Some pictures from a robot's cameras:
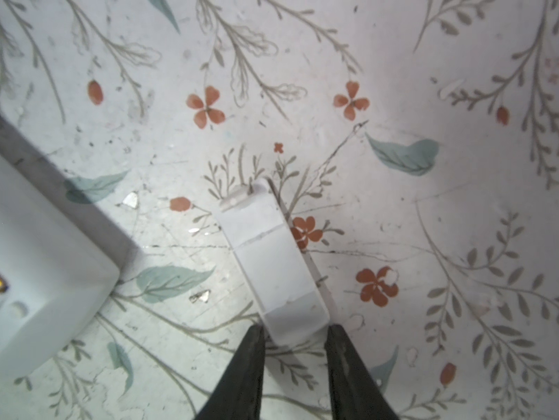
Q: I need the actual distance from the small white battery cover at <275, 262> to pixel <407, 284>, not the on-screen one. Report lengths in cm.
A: It comes to 5.4 centimetres.
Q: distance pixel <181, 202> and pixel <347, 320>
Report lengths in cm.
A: My estimate is 8.0 centimetres.
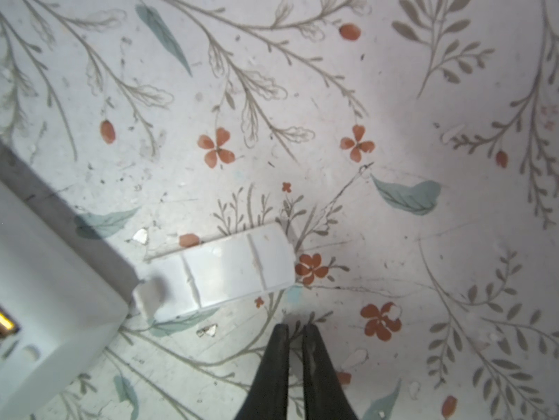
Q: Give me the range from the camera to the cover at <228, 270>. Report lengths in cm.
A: About 9.7 centimetres.
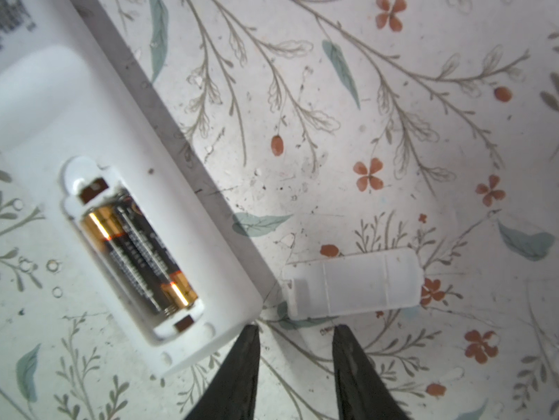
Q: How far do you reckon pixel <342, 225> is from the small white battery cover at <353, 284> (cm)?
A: Straight line: 2.6 centimetres.
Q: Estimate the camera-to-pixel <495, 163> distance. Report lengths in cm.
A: The depth is 9.5 centimetres.
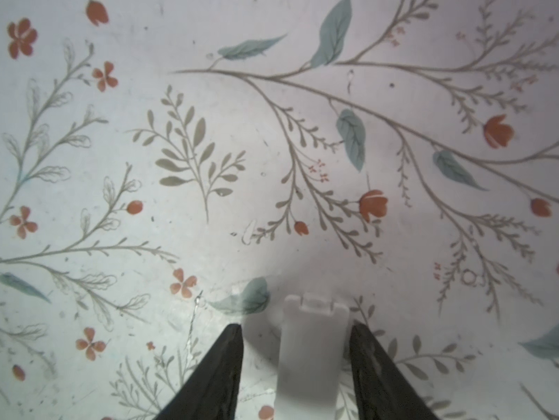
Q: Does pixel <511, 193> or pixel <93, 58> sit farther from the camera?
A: pixel <93, 58>
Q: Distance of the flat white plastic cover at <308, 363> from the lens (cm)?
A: Its depth is about 9.5 centimetres.
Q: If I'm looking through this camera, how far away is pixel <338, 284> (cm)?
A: Around 9.6 centimetres.
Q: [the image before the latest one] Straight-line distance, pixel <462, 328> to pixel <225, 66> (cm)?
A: I'd say 15.4 centimetres.
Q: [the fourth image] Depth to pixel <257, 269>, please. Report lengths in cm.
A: Estimated at 10.2 centimetres.
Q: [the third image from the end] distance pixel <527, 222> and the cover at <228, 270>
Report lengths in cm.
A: Somewhere around 12.2 centimetres.
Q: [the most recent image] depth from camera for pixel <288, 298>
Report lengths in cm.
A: Pixel <288, 298> sits about 10.0 centimetres away.
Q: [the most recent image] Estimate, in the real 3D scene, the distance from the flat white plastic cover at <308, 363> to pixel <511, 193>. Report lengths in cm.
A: That's roughly 10.1 centimetres.
